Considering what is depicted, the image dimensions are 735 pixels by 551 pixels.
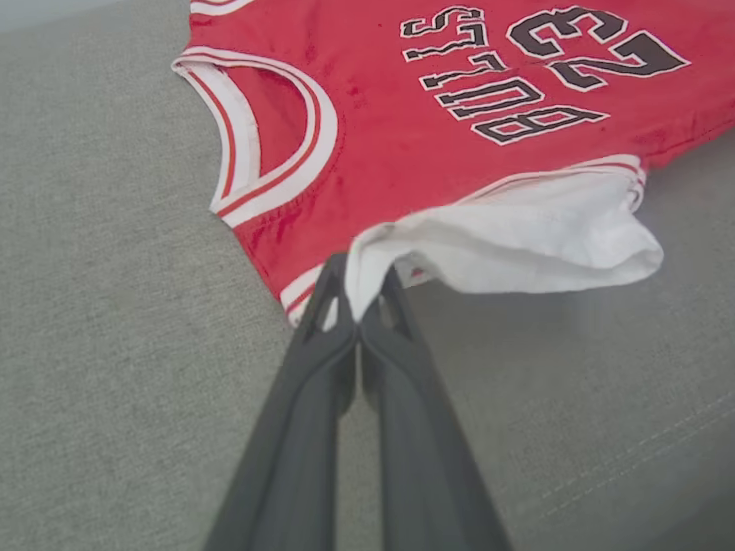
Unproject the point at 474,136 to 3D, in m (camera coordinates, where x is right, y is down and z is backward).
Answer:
(0.062, -0.081, -0.275)

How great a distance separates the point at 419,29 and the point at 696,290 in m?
0.249

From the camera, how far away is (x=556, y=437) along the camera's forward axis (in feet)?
0.694

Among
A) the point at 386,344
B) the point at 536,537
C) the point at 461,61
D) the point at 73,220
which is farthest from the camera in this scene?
the point at 461,61

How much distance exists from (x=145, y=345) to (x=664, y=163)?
0.280 m

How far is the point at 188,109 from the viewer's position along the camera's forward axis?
1.016ft

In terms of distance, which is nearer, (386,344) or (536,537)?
(386,344)

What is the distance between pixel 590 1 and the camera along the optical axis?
347 millimetres

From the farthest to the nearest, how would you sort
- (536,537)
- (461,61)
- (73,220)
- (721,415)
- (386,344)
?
(461,61)
(73,220)
(721,415)
(536,537)
(386,344)

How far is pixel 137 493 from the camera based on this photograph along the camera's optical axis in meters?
0.203

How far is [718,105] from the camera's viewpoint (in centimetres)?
25.3

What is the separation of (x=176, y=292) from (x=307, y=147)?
107mm

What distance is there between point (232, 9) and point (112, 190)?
18.5cm

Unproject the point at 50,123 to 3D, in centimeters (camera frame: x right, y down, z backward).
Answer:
(-20.8, -10.0, -31.3)

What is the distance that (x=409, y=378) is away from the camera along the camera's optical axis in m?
0.072

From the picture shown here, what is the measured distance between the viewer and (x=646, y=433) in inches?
8.45

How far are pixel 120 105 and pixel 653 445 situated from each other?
0.358 m

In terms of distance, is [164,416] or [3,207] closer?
[164,416]

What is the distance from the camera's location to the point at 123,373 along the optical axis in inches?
8.79

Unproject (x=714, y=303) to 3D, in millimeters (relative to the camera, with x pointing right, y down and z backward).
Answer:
(171, 14, -237)

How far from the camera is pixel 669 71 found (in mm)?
297

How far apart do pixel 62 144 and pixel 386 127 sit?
202mm

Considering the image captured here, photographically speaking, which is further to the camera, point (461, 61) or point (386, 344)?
point (461, 61)
